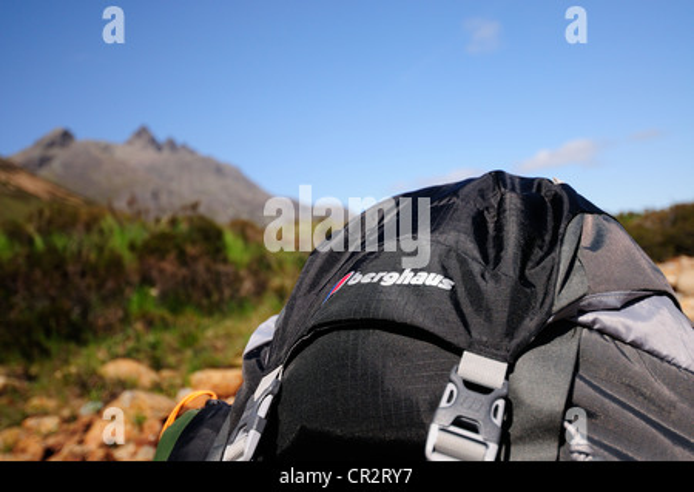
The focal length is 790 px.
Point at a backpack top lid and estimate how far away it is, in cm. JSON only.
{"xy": [469, 267], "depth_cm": 59.2}
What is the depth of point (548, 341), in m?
0.564
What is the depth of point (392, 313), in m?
0.569
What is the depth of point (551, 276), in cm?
58.7
